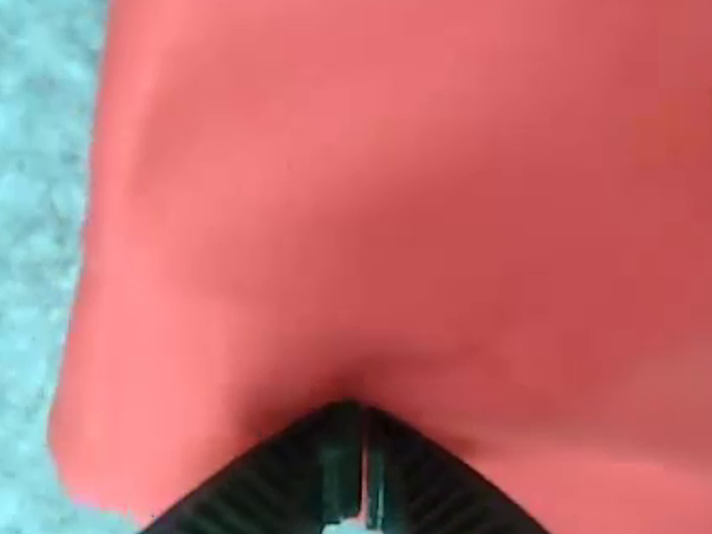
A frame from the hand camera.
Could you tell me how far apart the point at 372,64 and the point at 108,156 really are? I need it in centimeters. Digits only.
4

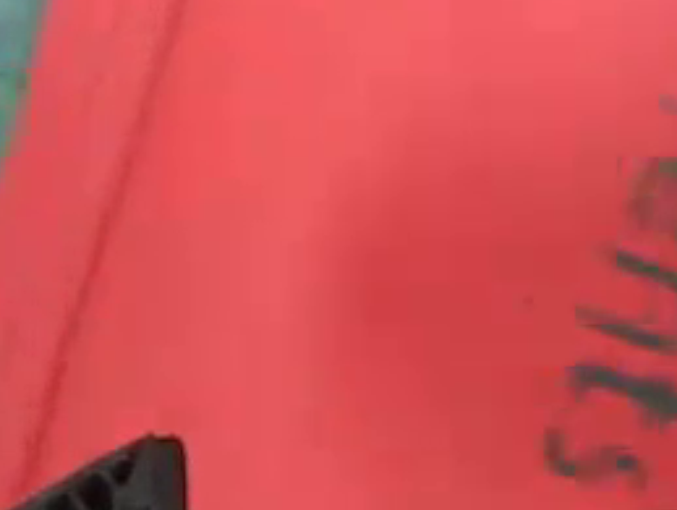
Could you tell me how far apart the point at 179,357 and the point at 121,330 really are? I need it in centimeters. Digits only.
1

